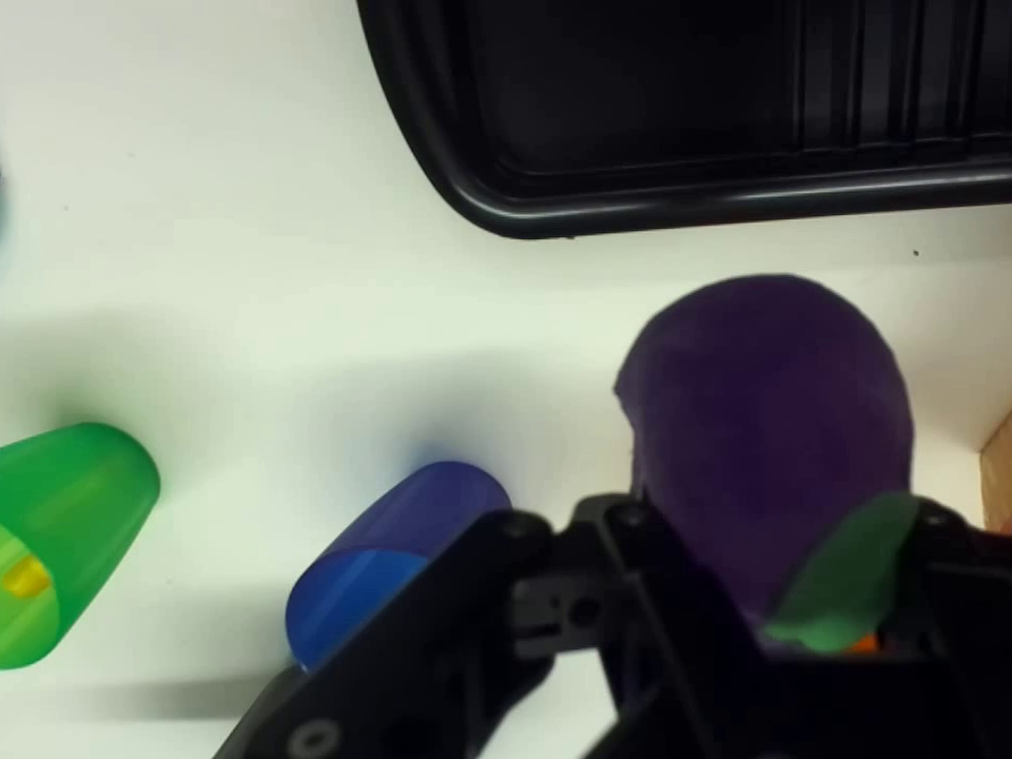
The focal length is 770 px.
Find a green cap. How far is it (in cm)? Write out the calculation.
Location: (834, 607)
Opposite edges: (802, 644), (915, 497)
Apparent size = sqrt((915 - 802)^2 + (644 - 497)^2) = 185 px
Physical size ≈ 3.1 cm
Depth = focal length * physical size / apparent size = 770 * 3.1 / 185 = 12.9 cm
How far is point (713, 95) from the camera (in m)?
0.256
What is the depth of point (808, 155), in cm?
25.5
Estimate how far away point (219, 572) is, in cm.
36.5
